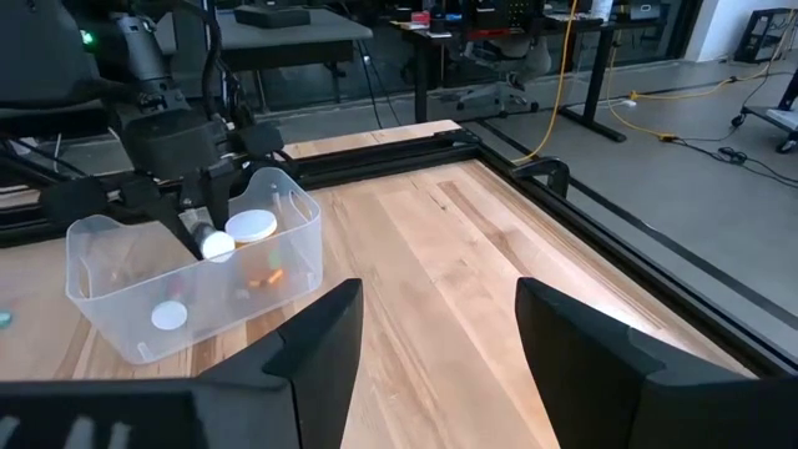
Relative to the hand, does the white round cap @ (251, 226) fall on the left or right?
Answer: Looks like left.
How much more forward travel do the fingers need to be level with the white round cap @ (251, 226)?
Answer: Looks like 24.4 cm.
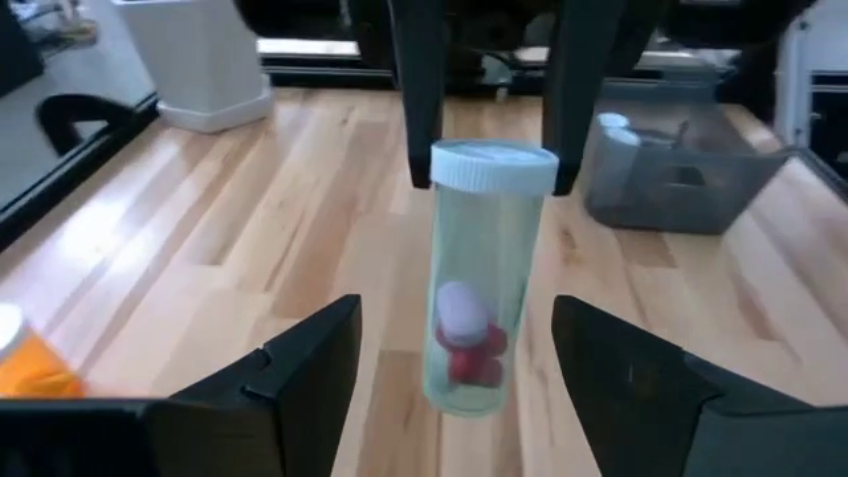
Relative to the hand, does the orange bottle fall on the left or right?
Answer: Looks like left.
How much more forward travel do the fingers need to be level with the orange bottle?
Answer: Looks like 9.2 cm.
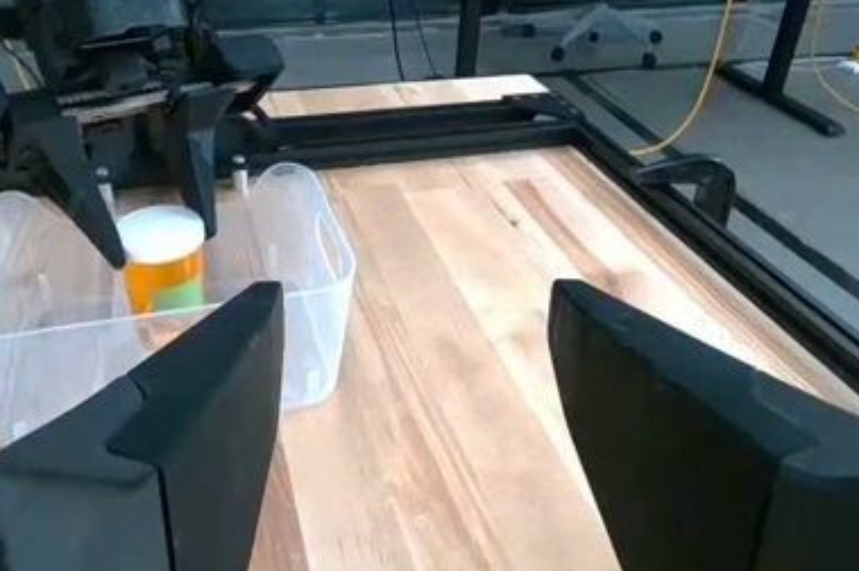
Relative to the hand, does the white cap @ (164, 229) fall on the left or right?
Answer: Looks like left.
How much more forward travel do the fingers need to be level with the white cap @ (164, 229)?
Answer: Looks like 23.8 cm.
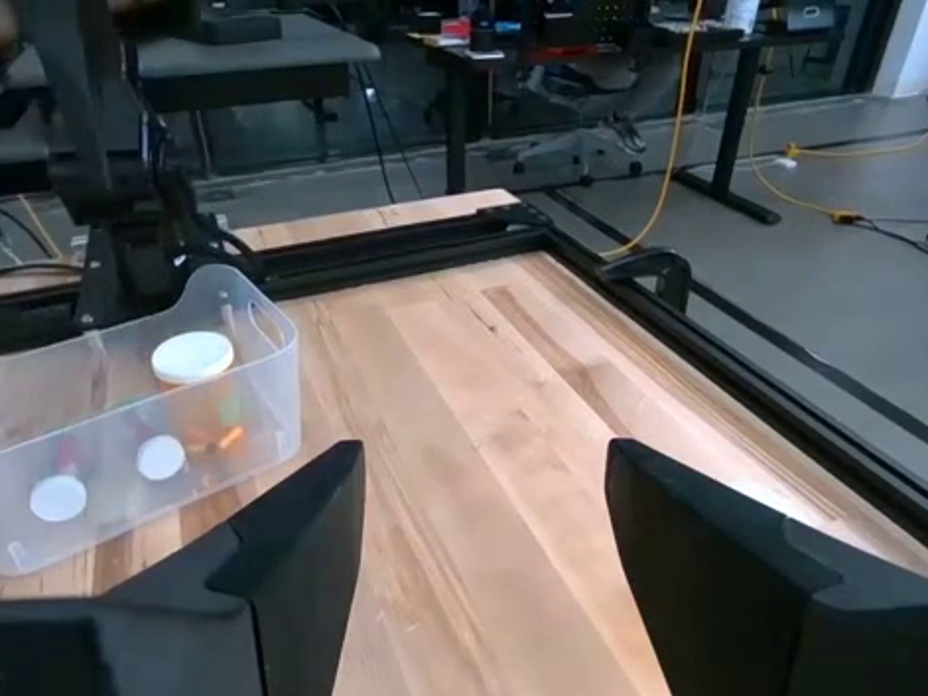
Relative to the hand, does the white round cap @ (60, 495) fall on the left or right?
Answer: Looks like left.
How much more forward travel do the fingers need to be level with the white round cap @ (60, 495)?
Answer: Looks like 17.1 cm.
